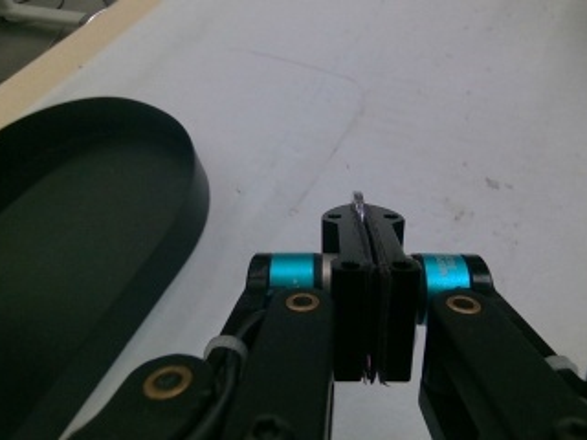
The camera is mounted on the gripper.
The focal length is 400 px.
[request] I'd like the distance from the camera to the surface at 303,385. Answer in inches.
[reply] about 2.1 inches
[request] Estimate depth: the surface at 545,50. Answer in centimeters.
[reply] about 29.6 centimeters
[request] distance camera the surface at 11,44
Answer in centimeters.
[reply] about 160.9 centimeters
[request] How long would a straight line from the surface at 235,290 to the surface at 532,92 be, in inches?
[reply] about 9.7 inches
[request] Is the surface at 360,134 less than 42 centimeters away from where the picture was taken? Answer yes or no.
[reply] yes
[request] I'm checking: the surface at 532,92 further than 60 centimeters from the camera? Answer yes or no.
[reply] no
